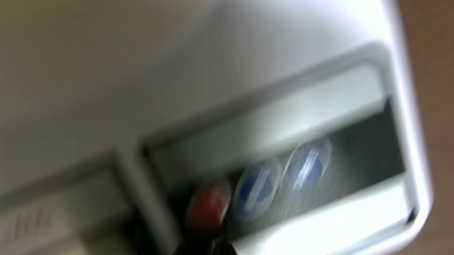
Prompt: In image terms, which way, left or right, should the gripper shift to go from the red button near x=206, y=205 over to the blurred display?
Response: Left.

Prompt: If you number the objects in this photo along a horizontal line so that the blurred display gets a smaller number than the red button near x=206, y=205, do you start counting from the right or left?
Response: Left.

